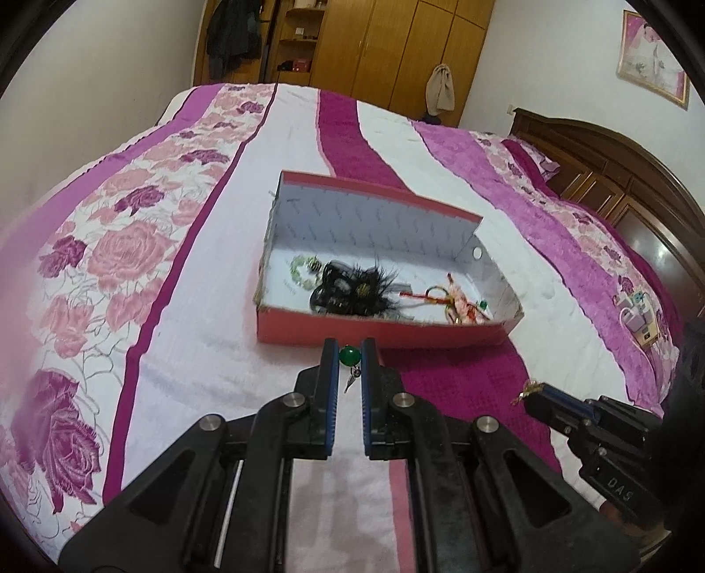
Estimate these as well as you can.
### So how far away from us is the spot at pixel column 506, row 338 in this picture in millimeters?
282 mm

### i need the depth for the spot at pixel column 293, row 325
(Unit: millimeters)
197 mm

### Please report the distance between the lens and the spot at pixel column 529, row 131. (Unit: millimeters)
1395 mm

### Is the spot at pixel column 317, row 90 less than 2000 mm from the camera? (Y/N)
Y

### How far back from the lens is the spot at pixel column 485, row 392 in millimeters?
219 mm

